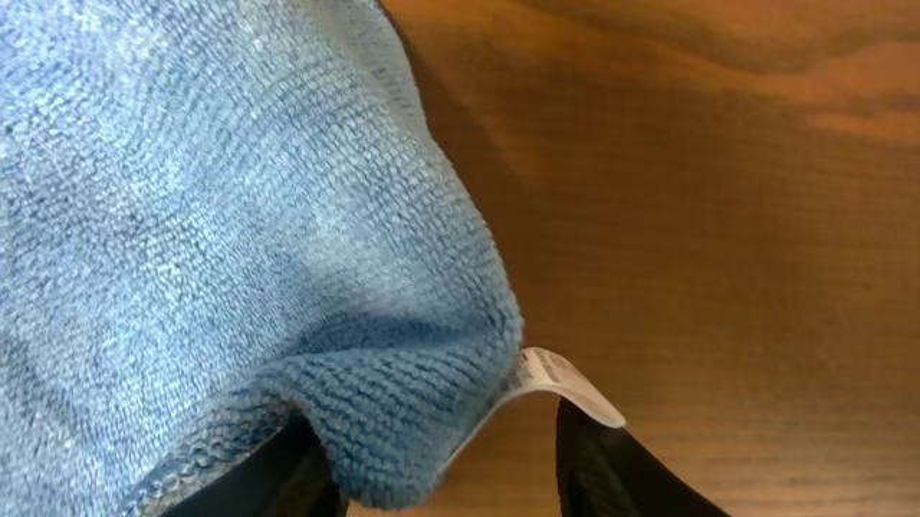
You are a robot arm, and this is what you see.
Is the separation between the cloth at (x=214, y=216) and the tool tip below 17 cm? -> Yes
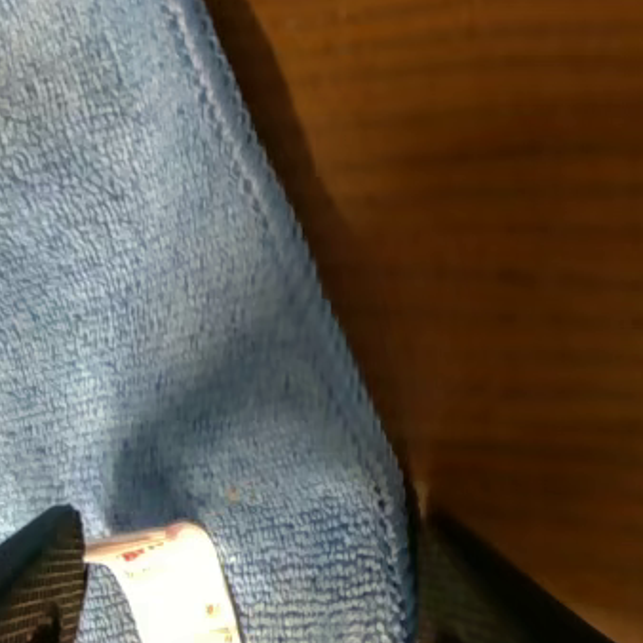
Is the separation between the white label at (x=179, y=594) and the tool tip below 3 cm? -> Yes
